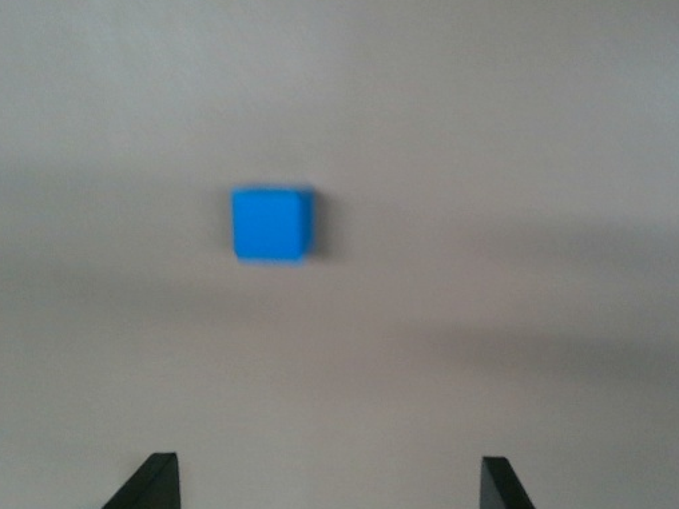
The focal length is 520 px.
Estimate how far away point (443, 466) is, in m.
0.458
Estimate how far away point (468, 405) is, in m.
0.439
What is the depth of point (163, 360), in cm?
45.1
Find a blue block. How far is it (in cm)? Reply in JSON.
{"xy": [273, 223], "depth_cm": 35.9}
